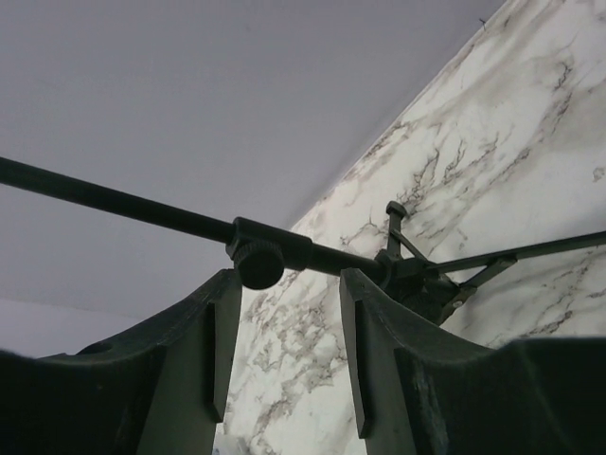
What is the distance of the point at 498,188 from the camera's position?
0.791 feet

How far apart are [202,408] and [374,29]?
1.044 feet

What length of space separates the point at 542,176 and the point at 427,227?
0.092m

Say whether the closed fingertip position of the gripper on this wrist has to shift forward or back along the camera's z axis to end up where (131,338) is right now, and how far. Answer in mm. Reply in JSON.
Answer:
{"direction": "back", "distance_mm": 68}

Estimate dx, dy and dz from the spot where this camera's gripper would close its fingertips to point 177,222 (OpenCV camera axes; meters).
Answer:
(-0.050, -0.023, 0.014)

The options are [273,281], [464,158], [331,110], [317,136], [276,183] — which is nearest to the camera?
[273,281]

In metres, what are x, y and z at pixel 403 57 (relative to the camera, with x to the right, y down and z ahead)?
(0.089, -0.155, 0.333)

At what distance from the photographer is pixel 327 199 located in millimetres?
474

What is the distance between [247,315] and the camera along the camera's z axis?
631mm

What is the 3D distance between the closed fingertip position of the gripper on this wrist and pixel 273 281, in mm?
16

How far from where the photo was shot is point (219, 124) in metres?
0.406

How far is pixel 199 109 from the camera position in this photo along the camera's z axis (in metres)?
0.389

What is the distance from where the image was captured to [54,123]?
0.410m

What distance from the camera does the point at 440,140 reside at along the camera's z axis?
30.6 cm

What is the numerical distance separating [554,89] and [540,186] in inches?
2.45

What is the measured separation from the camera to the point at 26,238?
2.007ft

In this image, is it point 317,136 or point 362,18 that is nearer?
point 362,18

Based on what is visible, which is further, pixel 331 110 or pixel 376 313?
pixel 331 110

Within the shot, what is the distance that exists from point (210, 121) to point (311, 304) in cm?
23.4

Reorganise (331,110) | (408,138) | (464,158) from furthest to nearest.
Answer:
(331,110)
(408,138)
(464,158)

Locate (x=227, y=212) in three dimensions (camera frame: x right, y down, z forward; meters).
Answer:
(-0.114, -0.024, 0.544)

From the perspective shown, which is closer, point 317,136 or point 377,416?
point 377,416

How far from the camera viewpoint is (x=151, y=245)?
2.061 feet

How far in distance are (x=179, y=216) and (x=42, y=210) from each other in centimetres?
50.9

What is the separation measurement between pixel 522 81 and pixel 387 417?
10.16 inches

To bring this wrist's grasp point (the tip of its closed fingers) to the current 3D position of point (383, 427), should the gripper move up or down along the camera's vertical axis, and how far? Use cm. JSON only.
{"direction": "down", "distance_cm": 2.0}

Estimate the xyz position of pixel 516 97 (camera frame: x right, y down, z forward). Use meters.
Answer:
(0.142, -0.089, 0.248)
